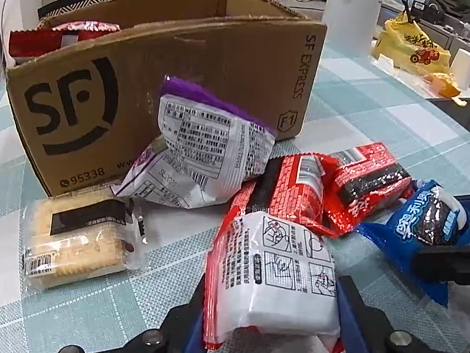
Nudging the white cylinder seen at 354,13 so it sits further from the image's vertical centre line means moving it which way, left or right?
right
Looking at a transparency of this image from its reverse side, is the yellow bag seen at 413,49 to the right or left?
left
